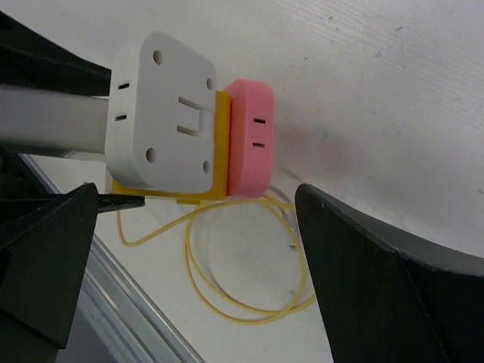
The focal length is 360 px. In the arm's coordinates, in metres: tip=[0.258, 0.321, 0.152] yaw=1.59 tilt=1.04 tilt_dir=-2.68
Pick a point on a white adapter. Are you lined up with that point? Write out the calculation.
White adapter: pixel (162, 94)
Spot straight below the gripper: (238, 187)
Error right in the picture ≈ -0.009 m
Error up in the picture ≈ 0.040 m
Picture right, in the arm's axes = (cos(yaw), sin(yaw)) = (cos(1.59), sin(1.59)) = (-0.019, 1.000)
Picture up, in the arm's axes = (-sin(yaw), cos(yaw)) = (-1.000, -0.019)
Move = error right · picture right + error up · picture up = -0.009 · (-0.019, 1.000) + 0.040 · (-1.000, -0.019) = (-0.040, -0.010) m
Goal = tip + move = (0.258, 0.321) + (-0.040, -0.010) = (0.218, 0.311) m
Distance to move = √((-0.040)² + (-0.010)²) = 0.041 m
Lined up (within 0.02 m)? 0.041 ≥ 0.02, so no
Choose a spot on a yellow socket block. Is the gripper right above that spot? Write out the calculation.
Yellow socket block: pixel (217, 193)
Spot straight below the gripper: (238, 187)
Error right in the picture ≈ -0.010 m
Error up in the picture ≈ -0.004 m
Picture right, in the arm's axes = (cos(yaw), sin(yaw)) = (cos(1.59), sin(1.59)) = (-0.019, 1.000)
Picture up, in the arm's axes = (-sin(yaw), cos(yaw)) = (-1.000, -0.019)
Move = error right · picture right + error up · picture up = -0.010 · (-0.019, 1.000) + (-0.004) · (-1.000, -0.019) = (0.004, -0.010) m
Goal = tip + move = (0.258, 0.321) + (0.004, -0.010) = (0.262, 0.311) m
Distance to move = √(0.004² + (-0.010)²) = 0.011 m
Lined up (within 0.02 m)? 0.011 < 0.02, so yes
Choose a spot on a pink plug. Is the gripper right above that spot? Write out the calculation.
Pink plug: pixel (252, 98)
Spot straight below the gripper: (238, 187)
Error right in the picture ≈ 0.005 m
Error up in the picture ≈ 0.044 m
Picture right, in the arm's axes = (cos(yaw), sin(yaw)) = (cos(1.59), sin(1.59)) = (-0.019, 1.000)
Picture up, in the arm's axes = (-sin(yaw), cos(yaw)) = (-1.000, -0.019)
Move = error right · picture right + error up · picture up = 0.005 · (-0.019, 1.000) + 0.044 · (-1.000, -0.019) = (-0.044, 0.004) m
Goal = tip + move = (0.258, 0.321) + (-0.044, 0.004) = (0.214, 0.325) m
Distance to move = √((-0.044)² + 0.004²) = 0.044 m
Lined up (within 0.02 m)? 0.044 ≥ 0.02, so no
